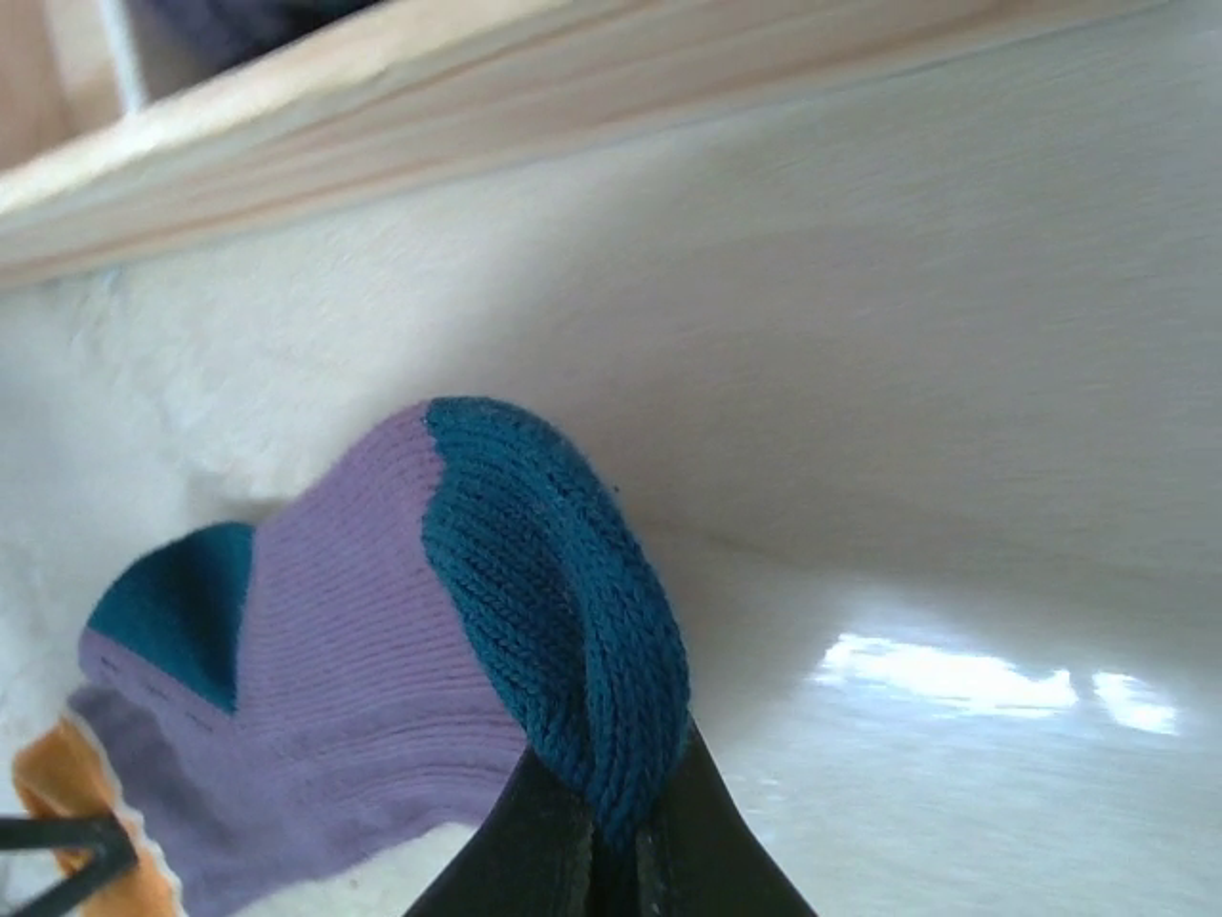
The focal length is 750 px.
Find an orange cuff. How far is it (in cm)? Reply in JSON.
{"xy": [62, 782], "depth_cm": 24.7}
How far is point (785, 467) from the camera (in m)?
0.114
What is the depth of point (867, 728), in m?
0.117
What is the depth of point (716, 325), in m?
0.114
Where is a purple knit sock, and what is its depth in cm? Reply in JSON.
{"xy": [291, 705], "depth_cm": 16.8}
